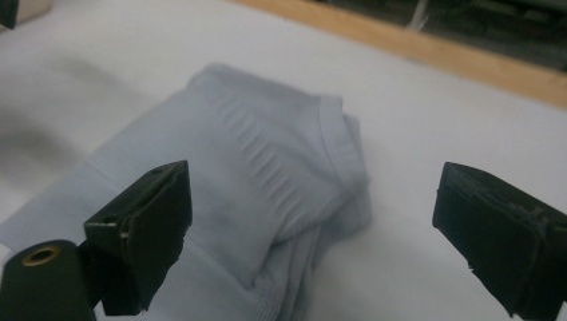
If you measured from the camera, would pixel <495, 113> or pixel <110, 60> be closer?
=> pixel <495, 113>
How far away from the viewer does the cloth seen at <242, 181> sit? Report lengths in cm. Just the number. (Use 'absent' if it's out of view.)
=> 13.9
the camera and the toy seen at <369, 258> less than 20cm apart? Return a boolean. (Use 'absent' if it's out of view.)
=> absent
